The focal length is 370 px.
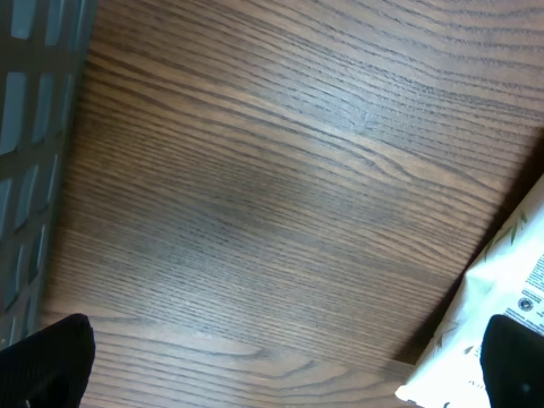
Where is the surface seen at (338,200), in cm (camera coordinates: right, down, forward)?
(4.2, -0.2, 23.5)

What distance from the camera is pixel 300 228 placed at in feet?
0.78

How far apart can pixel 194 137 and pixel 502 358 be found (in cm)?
18.5

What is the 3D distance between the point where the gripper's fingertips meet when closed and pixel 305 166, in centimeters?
14.5

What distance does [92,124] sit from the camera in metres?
0.21

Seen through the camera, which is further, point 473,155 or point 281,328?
point 281,328

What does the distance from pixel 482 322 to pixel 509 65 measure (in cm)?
16.3

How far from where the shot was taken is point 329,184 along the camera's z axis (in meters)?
0.23

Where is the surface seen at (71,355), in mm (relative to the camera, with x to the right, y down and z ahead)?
(-47, 36, 88)

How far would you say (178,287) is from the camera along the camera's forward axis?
9.65 inches

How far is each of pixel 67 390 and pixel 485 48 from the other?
0.836 ft

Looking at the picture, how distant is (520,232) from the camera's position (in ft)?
0.73

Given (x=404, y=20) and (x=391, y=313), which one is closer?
(x=404, y=20)

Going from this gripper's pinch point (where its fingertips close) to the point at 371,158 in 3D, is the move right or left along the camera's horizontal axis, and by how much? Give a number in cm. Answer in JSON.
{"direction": "right", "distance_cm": 6.0}

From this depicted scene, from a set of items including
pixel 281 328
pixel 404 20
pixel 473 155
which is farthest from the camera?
pixel 281 328

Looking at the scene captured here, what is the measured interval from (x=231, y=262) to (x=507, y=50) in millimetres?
213

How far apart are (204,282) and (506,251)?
0.20 metres

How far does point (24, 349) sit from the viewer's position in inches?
2.94

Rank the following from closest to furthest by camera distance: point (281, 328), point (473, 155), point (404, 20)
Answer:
1. point (404, 20)
2. point (473, 155)
3. point (281, 328)

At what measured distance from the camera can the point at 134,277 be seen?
241 millimetres

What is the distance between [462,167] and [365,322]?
12.6cm

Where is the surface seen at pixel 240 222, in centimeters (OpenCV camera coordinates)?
(-2.0, 1.2, 23.5)

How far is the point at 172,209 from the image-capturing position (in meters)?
0.23

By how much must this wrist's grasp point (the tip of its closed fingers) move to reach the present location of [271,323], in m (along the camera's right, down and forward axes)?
(-0.002, 0.050, 0.162)

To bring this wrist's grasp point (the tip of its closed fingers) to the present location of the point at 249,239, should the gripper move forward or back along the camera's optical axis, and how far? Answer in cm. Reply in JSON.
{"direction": "forward", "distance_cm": 14.3}

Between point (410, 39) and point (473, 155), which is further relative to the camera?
point (473, 155)

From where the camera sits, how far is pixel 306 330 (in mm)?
261
